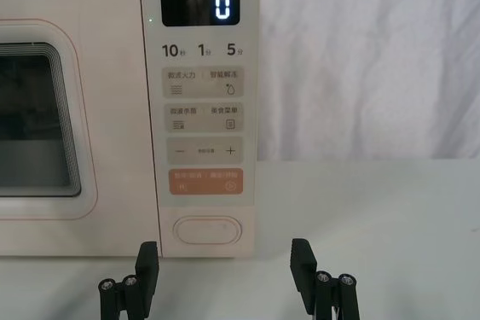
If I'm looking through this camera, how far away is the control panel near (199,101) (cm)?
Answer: 24.4 cm.
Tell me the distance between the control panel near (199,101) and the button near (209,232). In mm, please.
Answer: 114 mm.
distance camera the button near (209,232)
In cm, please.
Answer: 28.5 cm.
